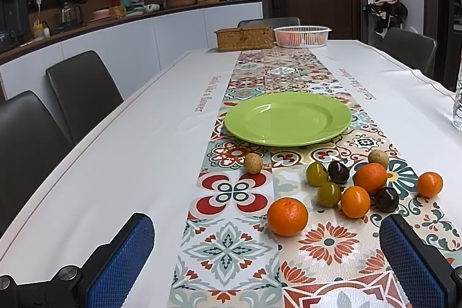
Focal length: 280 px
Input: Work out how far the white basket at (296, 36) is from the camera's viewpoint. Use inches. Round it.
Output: 45 in.
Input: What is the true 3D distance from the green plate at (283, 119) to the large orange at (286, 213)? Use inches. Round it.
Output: 10 in.
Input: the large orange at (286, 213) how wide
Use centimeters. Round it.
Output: 4 cm.
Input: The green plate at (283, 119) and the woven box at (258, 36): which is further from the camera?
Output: The woven box.
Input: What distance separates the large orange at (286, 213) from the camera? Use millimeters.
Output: 247 mm.
